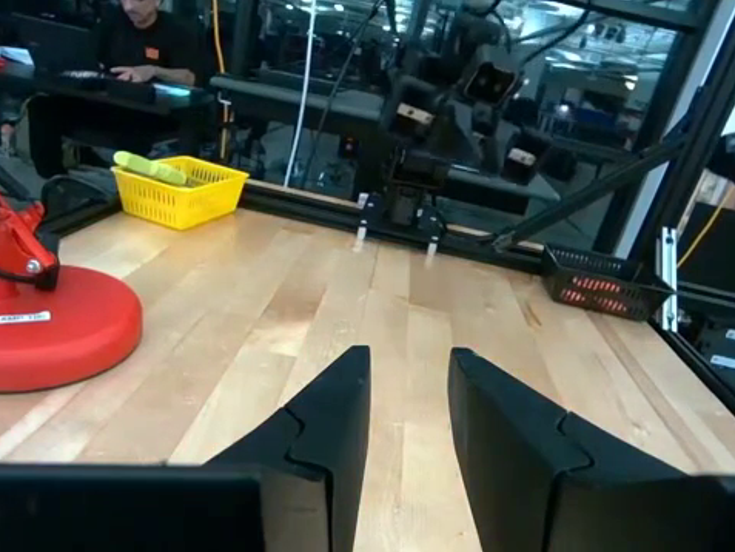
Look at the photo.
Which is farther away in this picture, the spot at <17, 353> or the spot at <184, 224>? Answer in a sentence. The spot at <184, 224> is further.
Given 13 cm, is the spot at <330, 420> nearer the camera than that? yes
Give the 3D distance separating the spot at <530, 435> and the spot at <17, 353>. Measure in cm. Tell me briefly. Around 34.8 cm, point to point.
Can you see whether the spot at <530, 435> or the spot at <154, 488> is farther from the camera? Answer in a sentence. The spot at <530, 435> is further away.
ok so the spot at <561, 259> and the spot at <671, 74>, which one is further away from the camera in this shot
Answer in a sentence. I'd go with the spot at <671, 74>.
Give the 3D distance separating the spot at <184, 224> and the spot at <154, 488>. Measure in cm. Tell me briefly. Around 63.0 cm.
